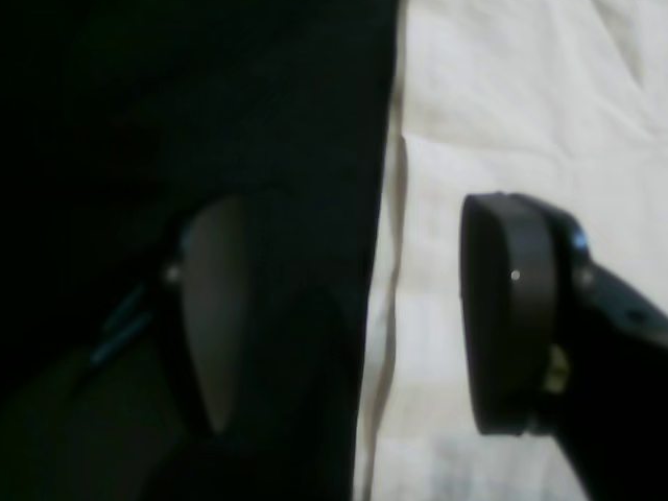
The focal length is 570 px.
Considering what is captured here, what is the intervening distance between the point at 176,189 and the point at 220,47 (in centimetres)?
5.2

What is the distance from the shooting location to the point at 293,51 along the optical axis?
0.660ft

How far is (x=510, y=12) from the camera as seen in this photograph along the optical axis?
0.203 metres

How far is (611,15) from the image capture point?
0.662 feet

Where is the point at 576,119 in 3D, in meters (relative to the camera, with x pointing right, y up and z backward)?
(0.087, 0.047, -0.198)

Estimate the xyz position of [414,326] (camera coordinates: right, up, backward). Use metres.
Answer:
(0.027, -0.025, -0.184)

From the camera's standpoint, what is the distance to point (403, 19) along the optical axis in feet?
0.665

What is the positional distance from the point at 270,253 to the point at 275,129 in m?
0.043

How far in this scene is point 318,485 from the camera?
0.179 meters

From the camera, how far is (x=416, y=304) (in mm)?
185

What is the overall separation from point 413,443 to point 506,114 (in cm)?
11.7

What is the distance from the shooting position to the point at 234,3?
20.3 centimetres

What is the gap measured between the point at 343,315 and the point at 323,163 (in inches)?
2.07

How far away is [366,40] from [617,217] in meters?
0.109

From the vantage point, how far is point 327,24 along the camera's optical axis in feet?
0.665

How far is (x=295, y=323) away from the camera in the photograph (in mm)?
188

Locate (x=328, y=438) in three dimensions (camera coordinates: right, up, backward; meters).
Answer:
(-0.002, -0.060, -0.181)

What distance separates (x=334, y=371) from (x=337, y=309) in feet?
0.065
